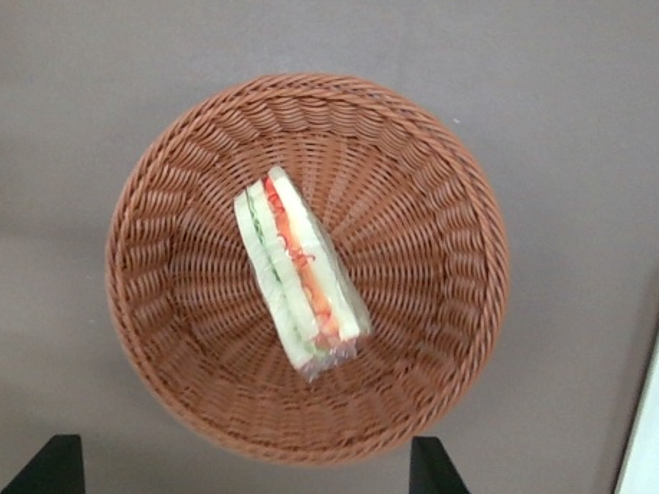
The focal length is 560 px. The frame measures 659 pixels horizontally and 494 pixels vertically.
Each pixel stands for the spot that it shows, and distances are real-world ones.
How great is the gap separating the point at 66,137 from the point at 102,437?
0.265 metres

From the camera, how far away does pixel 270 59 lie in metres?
0.432

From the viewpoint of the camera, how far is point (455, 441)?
1.596 ft

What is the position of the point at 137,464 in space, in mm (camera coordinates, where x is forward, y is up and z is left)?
(488, -198, 175)

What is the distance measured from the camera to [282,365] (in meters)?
0.456

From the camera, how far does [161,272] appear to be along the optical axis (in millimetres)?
440

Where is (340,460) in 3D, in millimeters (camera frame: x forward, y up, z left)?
(427, -165, -9)

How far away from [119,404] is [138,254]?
0.504 ft

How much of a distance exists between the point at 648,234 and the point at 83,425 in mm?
504

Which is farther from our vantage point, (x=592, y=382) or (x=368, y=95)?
(x=592, y=382)

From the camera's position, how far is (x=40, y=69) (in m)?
0.430

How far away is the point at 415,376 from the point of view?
0.442 m

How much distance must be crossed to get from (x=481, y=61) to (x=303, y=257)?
21.1 centimetres

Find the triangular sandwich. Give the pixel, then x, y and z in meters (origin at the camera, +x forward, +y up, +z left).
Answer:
(302, 275), at (0.356, -0.018, 0.018)

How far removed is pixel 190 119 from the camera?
0.384 m

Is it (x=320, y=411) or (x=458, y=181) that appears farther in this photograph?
(x=320, y=411)

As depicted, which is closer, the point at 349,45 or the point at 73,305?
the point at 349,45

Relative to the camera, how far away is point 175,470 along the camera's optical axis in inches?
19.27
